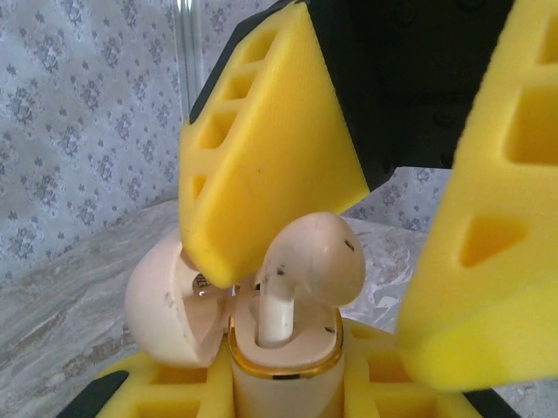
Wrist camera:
<question>please estimate depth for the worktop at (61, 300)
Report lengths in m.</question>
<answer>0.454m</answer>
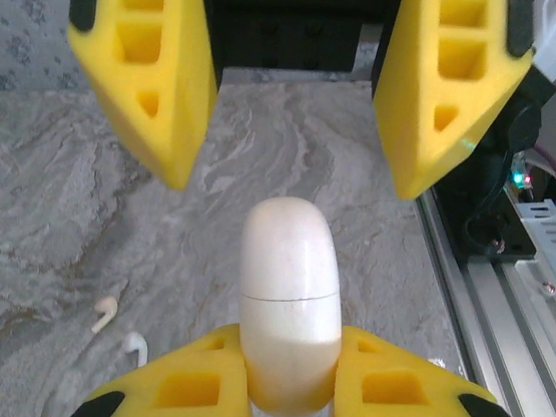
<question>please estimate depth for the curved white earbuds at (105, 313)
Report lengths in m.</question>
<answer>0.325m</answer>
